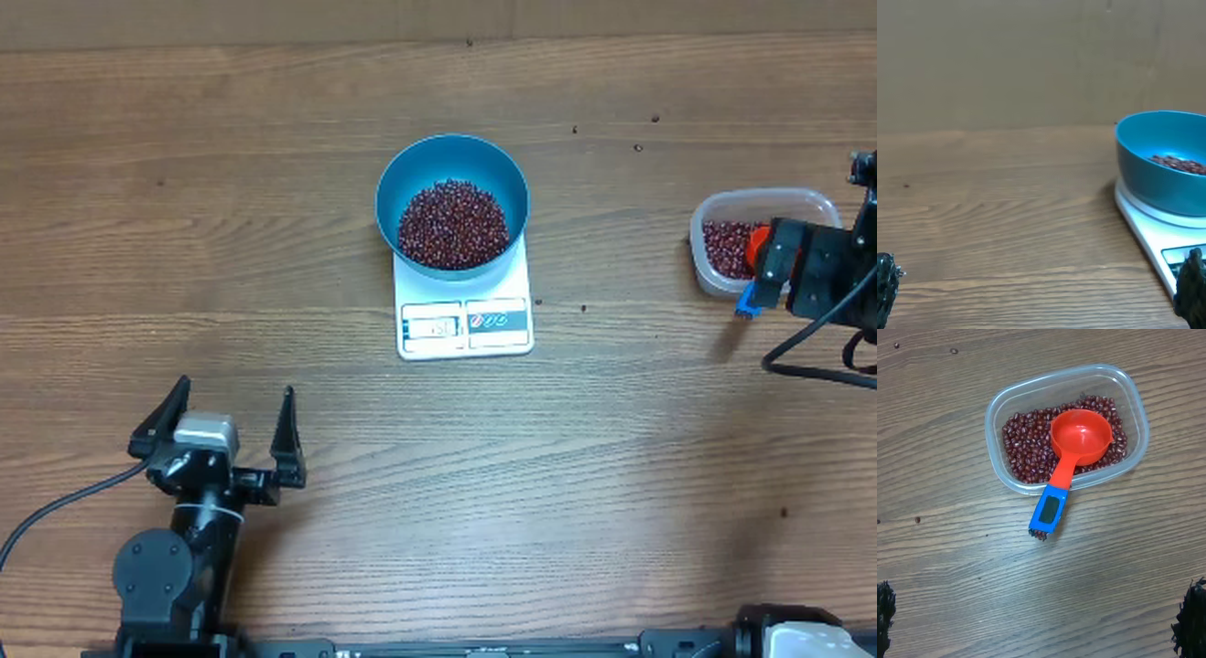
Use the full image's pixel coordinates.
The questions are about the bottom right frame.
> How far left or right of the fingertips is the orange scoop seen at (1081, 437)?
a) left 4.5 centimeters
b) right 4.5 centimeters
b
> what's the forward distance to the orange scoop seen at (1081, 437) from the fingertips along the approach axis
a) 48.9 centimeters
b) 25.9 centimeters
b
